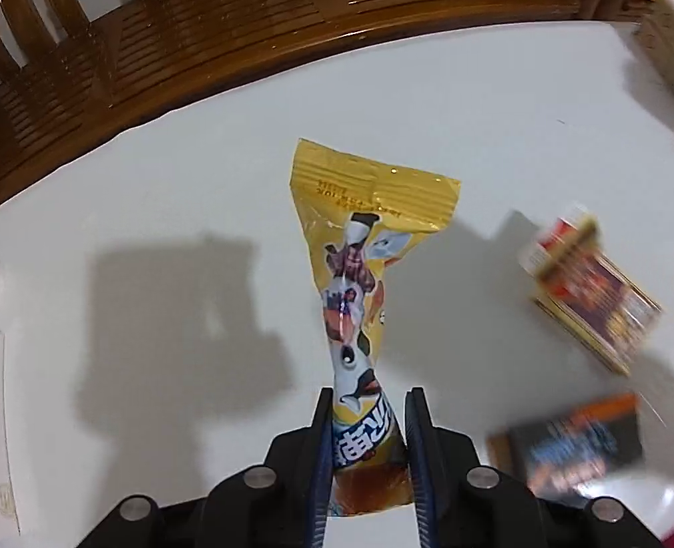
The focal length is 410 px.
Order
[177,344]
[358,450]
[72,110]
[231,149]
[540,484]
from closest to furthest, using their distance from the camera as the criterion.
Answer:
1. [358,450]
2. [540,484]
3. [177,344]
4. [231,149]
5. [72,110]

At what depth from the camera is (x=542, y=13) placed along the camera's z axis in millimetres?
641

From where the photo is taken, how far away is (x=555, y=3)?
637mm

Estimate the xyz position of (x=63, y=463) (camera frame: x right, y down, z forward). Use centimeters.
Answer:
(-22.0, 14.3, 24.3)

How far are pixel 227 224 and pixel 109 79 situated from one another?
25.96 inches

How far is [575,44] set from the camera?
0.324 metres

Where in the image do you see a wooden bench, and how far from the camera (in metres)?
[241, 2], 0.704 metres

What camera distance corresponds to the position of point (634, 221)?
26.1 cm

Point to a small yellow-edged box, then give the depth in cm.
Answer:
(595, 288), 23.0 cm

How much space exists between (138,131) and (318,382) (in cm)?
27.6

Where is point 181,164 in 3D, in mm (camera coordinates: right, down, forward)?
(-128, -90, 312)

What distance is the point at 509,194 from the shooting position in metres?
0.277

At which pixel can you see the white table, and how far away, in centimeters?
(174, 195), 30.3 centimeters

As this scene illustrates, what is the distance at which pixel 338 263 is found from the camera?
89mm

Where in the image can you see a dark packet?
(575,441)

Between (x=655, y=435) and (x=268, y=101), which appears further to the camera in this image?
(x=268, y=101)

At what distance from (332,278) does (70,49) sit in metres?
1.108

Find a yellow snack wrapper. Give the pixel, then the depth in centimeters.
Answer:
[358,262], 8.8 centimeters

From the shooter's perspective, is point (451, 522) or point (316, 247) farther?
point (316, 247)

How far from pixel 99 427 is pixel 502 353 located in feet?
0.950

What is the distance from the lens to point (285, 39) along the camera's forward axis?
0.634m

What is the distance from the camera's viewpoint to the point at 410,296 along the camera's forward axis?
26.1cm
